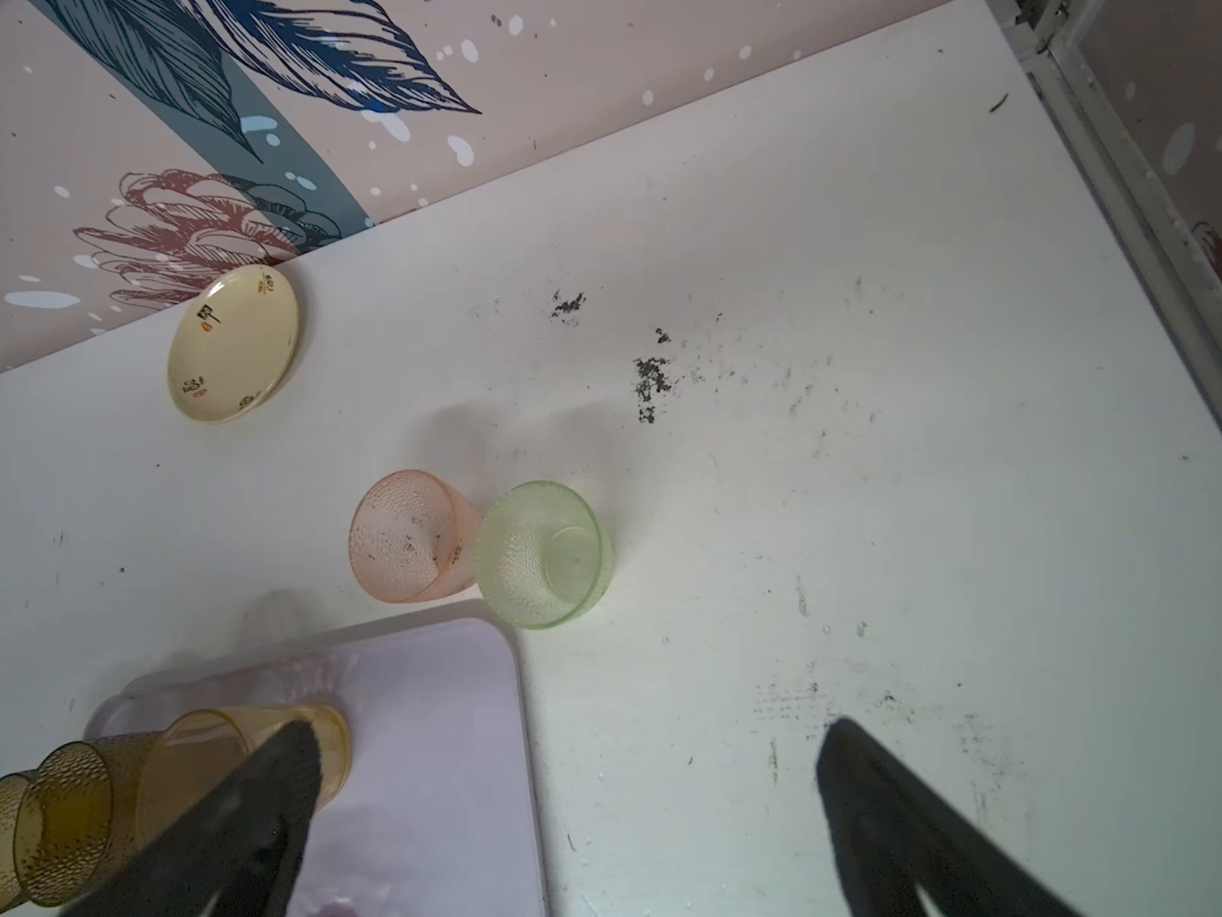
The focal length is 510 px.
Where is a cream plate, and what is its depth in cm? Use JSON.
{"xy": [234, 345], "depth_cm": 49.8}
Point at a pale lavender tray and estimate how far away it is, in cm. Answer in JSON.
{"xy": [422, 842], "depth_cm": 32.7}
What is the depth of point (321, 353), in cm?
46.6
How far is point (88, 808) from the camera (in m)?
0.325
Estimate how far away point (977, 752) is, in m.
0.262
